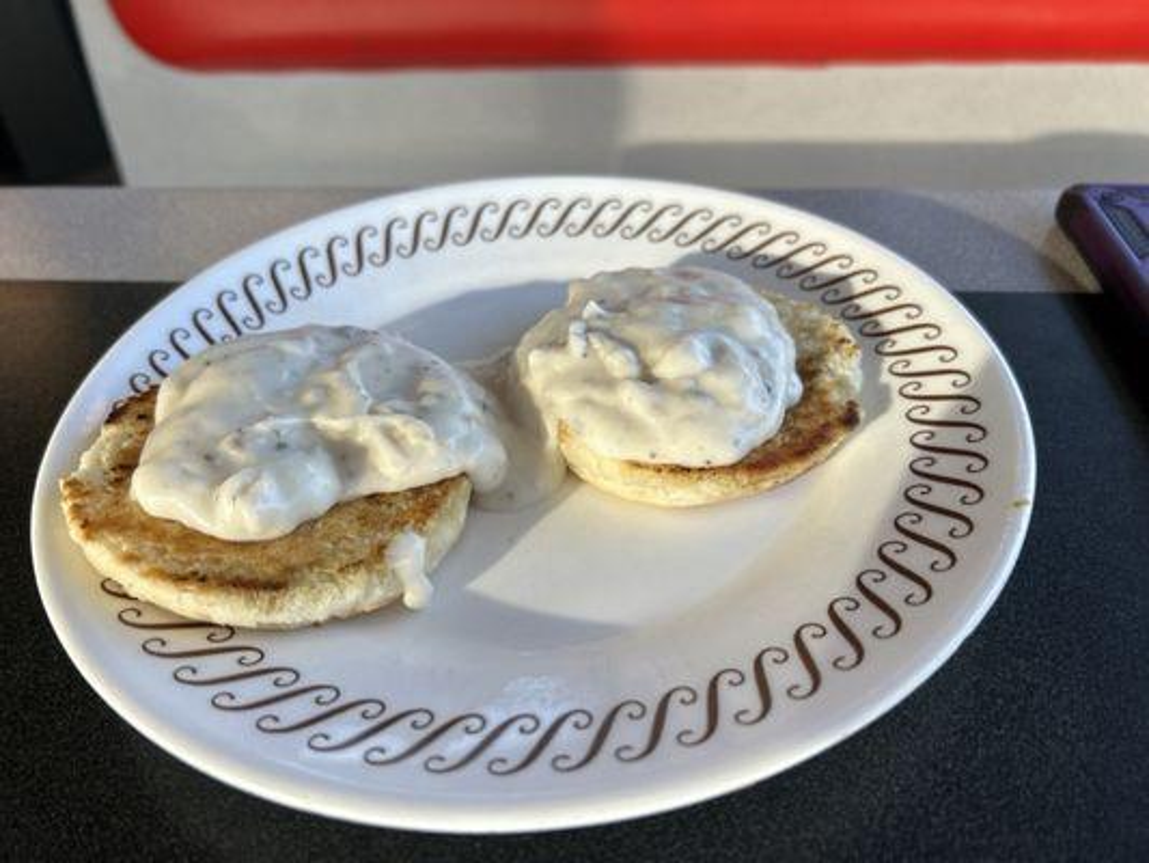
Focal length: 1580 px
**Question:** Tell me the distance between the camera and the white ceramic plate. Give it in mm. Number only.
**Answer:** 389

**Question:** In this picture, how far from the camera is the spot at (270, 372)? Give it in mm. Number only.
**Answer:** 397

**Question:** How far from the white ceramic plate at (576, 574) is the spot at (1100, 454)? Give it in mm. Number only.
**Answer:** 145

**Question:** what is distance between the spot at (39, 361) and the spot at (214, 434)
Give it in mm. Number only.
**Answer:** 115

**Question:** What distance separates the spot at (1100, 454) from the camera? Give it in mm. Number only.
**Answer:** 419

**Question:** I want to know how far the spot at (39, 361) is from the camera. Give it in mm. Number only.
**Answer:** 467

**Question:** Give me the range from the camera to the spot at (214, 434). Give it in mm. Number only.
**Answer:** 380

